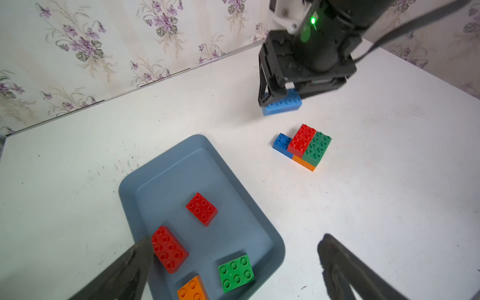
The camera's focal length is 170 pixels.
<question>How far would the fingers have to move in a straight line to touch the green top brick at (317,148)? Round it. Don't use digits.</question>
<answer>twenty-nine centimetres</answer>
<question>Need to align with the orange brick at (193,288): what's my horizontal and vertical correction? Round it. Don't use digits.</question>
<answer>six centimetres left, nineteen centimetres down</answer>
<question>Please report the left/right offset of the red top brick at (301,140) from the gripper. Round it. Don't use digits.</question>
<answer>thirteen centimetres right</answer>
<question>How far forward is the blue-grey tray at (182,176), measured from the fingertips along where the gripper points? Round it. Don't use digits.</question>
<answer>twenty-three centimetres</answer>
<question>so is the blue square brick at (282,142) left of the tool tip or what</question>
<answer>no</answer>
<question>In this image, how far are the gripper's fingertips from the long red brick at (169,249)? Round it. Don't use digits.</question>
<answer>twenty-three centimetres</answer>
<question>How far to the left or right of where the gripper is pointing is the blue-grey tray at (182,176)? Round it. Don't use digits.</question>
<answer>twelve centimetres left</answer>
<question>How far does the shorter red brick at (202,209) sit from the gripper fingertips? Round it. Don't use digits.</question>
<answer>twenty-two centimetres</answer>
